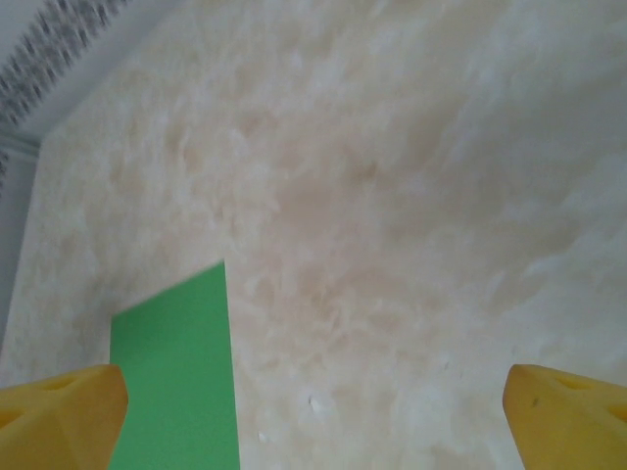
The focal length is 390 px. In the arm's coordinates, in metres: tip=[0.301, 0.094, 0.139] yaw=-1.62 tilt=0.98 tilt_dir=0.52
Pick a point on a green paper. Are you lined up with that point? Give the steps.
Green paper: at (170, 342)
Spot straight below the gripper: (478, 375)
Gap right in the picture ≈ -0.266 m
Gap up in the picture ≈ 0.028 m
Picture right, in the arm's axes = (cos(yaw), sin(yaw)) = (cos(-1.62), sin(-1.62)) = (-0.049, -0.999)
Picture up, in the arm's axes = (-sin(yaw), cos(yaw)) = (0.999, -0.049)
Move = gap right × picture right + gap up × picture up = -0.266 × (-0.049, -0.999) + 0.028 × (0.999, -0.049) = (0.041, 0.264) m
Goal = tip + move = (0.301, 0.094) + (0.041, 0.264) = (0.342, 0.358) m
Distance to move = √(0.041² + 0.264²) = 0.267 m
Lined up (within 0.02 m)? 0.267 ≥ 0.02, so no
